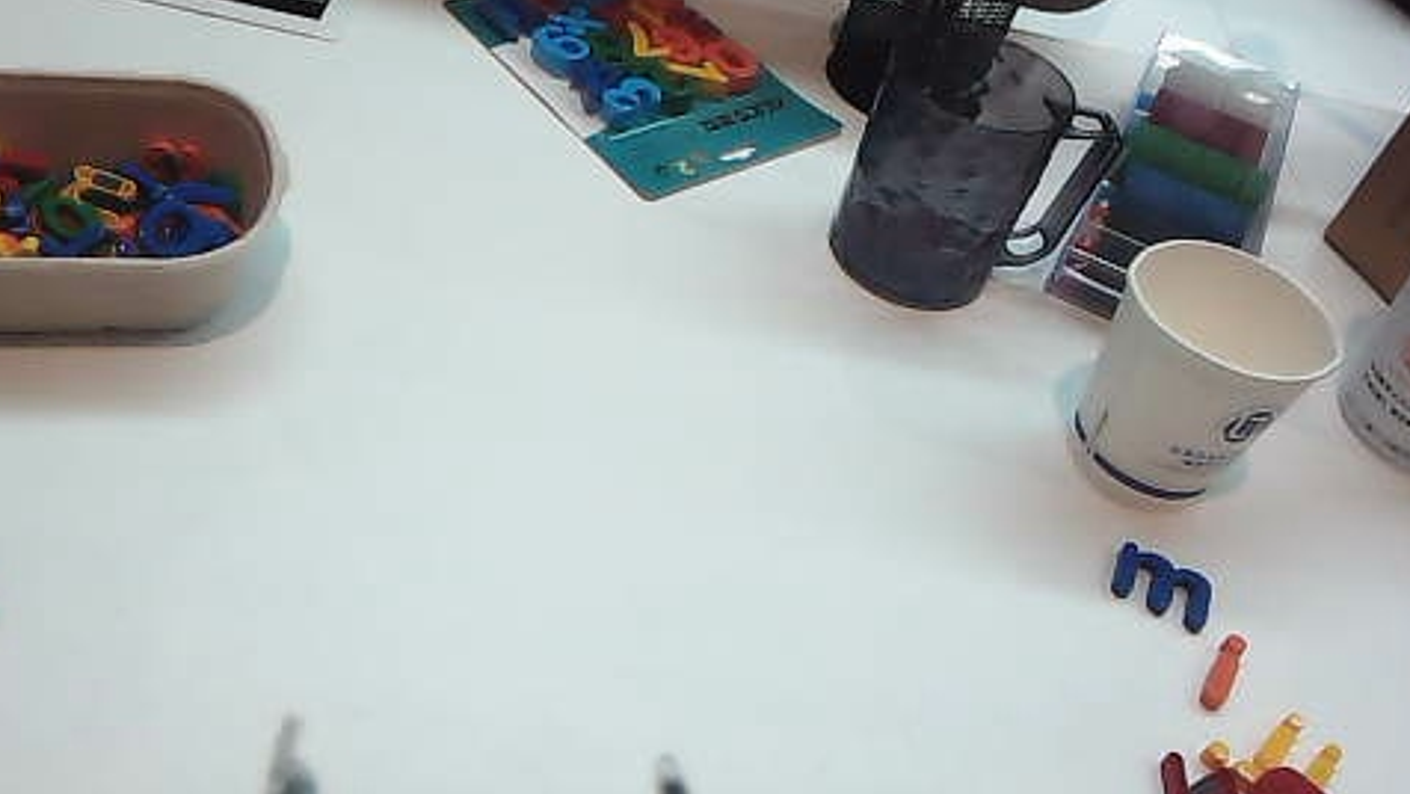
If a robot asked for the leftmost of the dark mug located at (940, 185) and the white paper cup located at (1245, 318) picked the dark mug, did it make a mistake?
1: yes
2: no
Answer:
2
If the dark mug were pushed toward the right edge of the photo, would it get horizontally farther from the white paper cup?
1: yes
2: no
Answer:
2
To crop the dark mug out of the photo while keeping the white paper cup, which edge should you trim from: top or bottom?
1: top
2: bottom
Answer:
1
Suppose the image is a map with north at the bottom. Is the white paper cup north of the dark mug?
1: no
2: yes
Answer:
2
